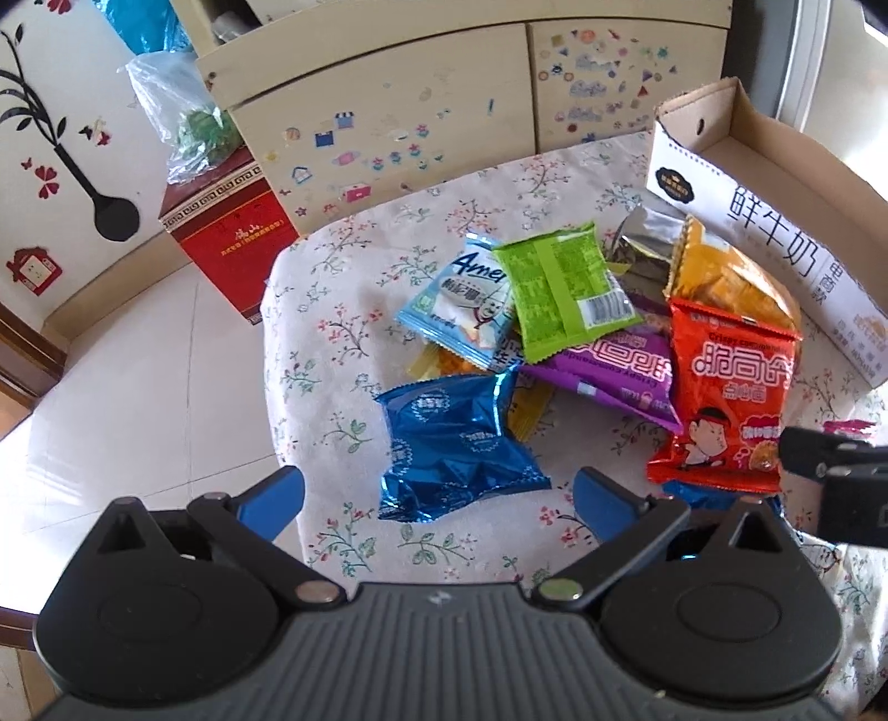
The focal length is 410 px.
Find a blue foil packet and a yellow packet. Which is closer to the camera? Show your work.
Blue foil packet: at (454, 451), depth: about 19.2 cm
Yellow packet: at (436, 361), depth: about 25.7 cm
Depths: 19.2 < 25.7
Closer to the camera: blue foil packet
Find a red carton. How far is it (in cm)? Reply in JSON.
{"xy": [226, 218], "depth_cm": 52.7}
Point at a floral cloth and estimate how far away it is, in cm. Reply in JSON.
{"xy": [337, 346], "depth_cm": 29.9}
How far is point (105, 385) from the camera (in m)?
0.770
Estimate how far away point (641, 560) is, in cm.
6.7
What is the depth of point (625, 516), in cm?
9.4
